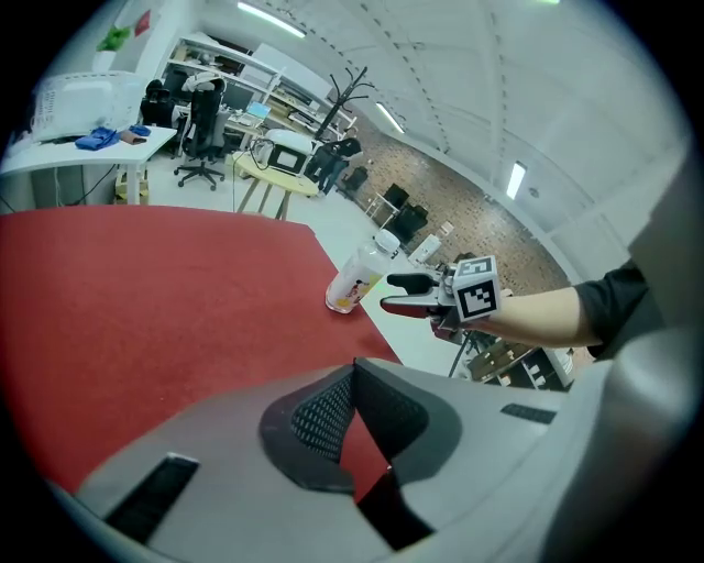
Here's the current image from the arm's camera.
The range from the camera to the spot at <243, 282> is 0.255 m.
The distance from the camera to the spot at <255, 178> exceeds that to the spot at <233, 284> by 0.604 m.
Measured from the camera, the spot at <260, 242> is 0.342 m away.
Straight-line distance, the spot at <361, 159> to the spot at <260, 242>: 5.753 m.
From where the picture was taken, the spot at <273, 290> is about 0.282 m away.
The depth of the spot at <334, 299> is 0.322 m.
